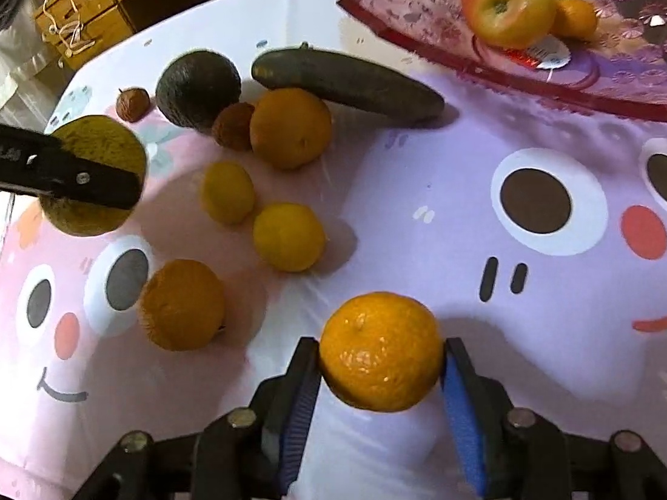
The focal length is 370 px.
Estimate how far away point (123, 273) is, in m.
0.197
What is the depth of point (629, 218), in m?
0.171
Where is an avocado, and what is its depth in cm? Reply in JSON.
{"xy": [198, 88], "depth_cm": 19.9}
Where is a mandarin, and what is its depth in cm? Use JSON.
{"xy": [382, 352], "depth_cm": 10.3}
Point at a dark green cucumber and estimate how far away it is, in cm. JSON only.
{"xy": [348, 85], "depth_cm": 18.0}
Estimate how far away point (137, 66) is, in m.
0.310
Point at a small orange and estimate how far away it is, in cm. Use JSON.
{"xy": [576, 16], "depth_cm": 20.7}
